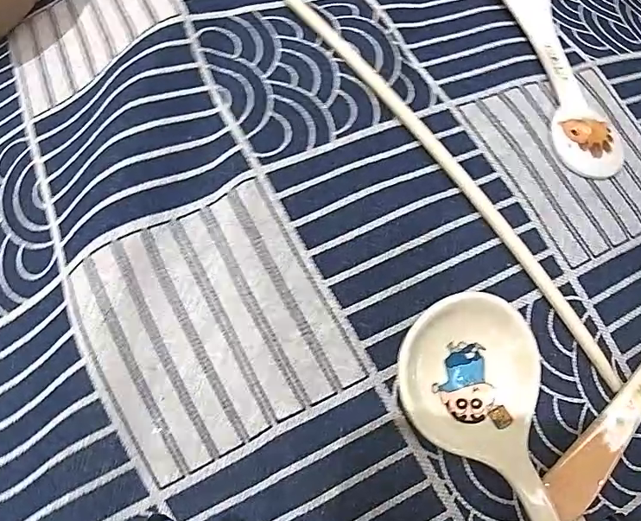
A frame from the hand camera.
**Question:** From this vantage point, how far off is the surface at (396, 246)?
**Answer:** Its depth is about 17.4 centimeters.

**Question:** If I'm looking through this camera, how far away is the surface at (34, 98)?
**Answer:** It's about 18.5 centimeters away.

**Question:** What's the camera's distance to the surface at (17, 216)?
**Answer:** Around 16.9 centimeters.

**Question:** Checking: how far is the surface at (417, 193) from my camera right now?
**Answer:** Somewhere near 18.1 centimeters.

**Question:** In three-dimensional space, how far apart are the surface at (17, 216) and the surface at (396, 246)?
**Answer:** About 13.5 centimeters.

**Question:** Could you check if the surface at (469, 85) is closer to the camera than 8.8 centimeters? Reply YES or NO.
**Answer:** NO

